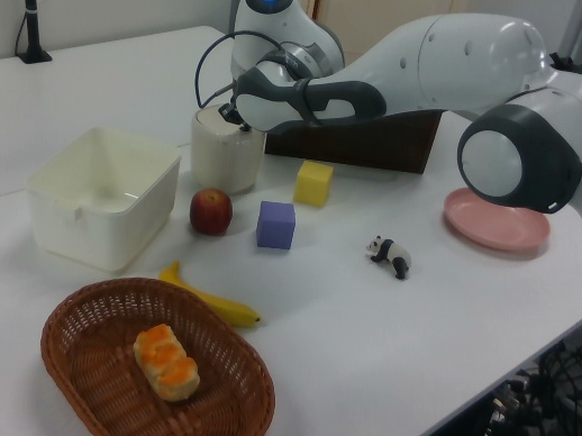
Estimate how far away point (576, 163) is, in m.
0.637
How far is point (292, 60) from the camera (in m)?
0.965
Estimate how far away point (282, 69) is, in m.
0.957
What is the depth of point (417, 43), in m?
0.780
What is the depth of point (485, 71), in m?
0.714
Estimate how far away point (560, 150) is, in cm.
64.3
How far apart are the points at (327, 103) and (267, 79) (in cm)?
11.6
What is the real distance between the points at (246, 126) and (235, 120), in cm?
6.0
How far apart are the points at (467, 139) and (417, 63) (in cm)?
13.0
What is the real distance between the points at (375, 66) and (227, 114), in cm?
42.1
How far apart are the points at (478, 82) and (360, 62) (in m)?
0.157
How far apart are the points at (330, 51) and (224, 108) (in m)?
0.274
